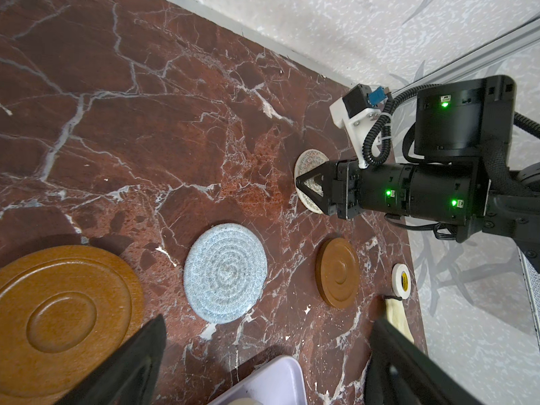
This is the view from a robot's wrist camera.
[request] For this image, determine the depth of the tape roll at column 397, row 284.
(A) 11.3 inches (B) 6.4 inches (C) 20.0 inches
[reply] C
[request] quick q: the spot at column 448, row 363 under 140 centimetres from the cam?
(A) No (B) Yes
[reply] B
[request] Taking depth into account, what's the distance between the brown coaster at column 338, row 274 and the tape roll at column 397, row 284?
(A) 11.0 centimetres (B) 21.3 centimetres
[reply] B
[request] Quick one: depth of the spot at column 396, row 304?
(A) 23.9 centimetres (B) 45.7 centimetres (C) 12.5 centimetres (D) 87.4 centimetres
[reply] B
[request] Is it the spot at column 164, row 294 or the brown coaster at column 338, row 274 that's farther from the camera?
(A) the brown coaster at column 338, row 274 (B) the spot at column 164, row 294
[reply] A
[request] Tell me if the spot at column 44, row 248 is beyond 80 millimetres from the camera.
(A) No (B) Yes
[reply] B
